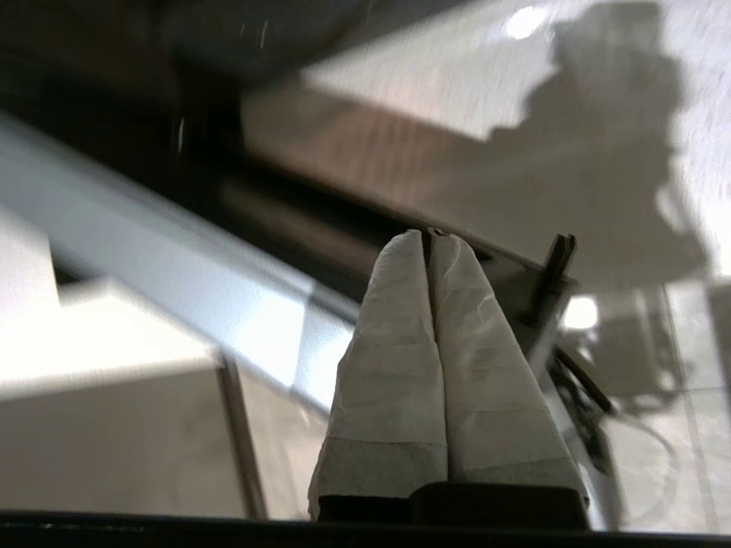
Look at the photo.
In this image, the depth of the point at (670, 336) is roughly 13.4 in.
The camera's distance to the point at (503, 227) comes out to 14.7 in.
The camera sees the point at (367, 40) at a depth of 15.4 in.
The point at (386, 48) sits 15.3 in from the camera.
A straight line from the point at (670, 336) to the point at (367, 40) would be 12.6 in long.
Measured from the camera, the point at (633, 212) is 13.2 in away.
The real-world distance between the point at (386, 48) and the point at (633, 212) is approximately 8.9 in.
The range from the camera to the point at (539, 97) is 13.7 in.
